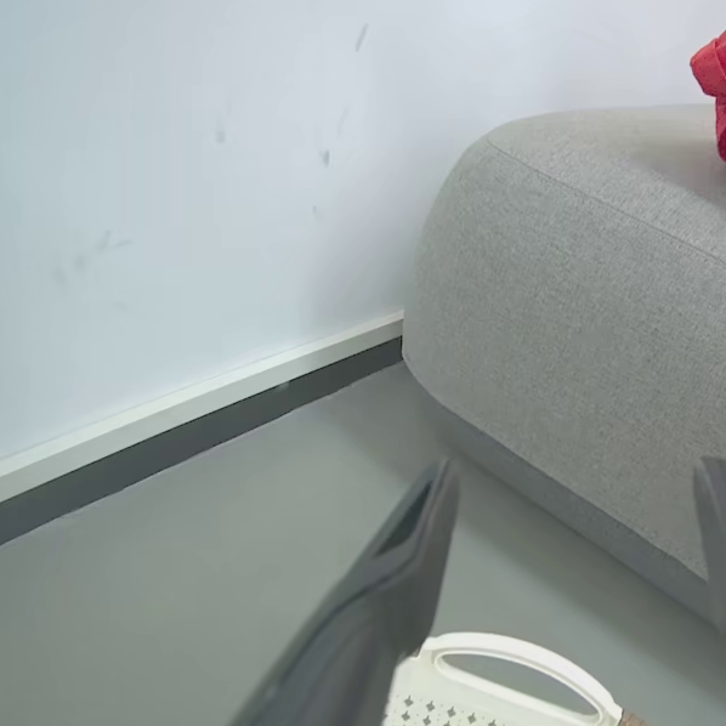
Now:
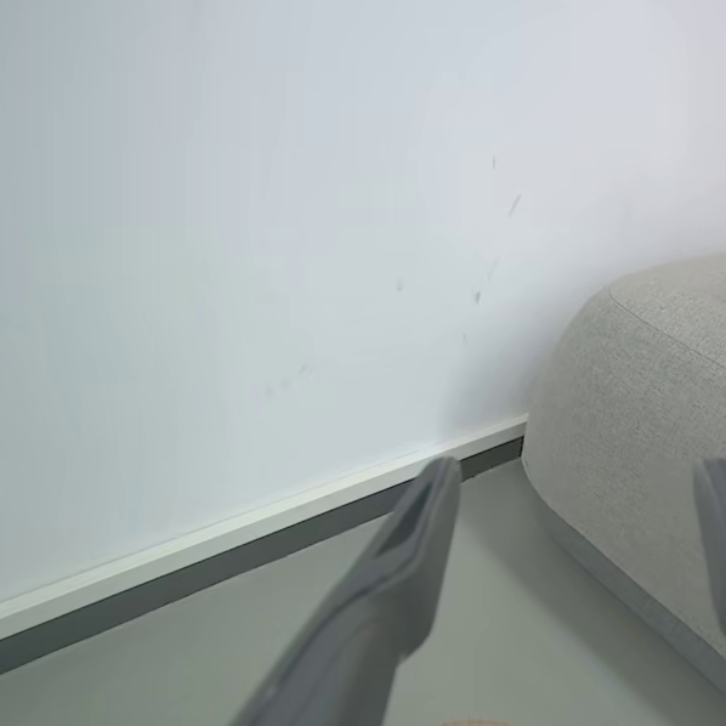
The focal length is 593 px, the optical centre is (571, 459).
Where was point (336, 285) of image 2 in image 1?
[136, 125]
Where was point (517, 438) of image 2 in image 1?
[397, 336]
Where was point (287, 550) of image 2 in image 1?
[122, 482]
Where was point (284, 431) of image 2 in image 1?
[92, 327]
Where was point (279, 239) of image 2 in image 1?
[43, 51]
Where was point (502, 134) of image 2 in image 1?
out of view
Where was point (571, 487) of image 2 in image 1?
[464, 375]
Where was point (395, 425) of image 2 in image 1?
[243, 321]
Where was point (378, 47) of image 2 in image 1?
out of view
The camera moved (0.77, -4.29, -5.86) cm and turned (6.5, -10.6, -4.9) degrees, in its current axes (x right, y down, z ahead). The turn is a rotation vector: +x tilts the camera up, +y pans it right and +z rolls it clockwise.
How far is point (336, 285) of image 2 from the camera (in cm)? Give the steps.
In image 1: (136, 125)
Lens distortion: too large to triangulate
Estimated depth ~ 47.9 cm
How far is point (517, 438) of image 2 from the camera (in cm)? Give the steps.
In image 1: (397, 336)
Lens distortion: small
Without the rotation = (397, 336) rotated by (-6.5, 10.6, 4.9) degrees = (521, 399)
Shift in y = 399 - 438 = -39 px
Pixels from centre = 399 - 459 = -60 px
Depth = (focal length * move down - pixels from centre * move ahead) / shift = (593 * (-4.29) - (-60) * (-5.86)) / (-39) = (-2543.97 - 351.6) / (-39) = -2895.57 / (-39) = 74.2 cm
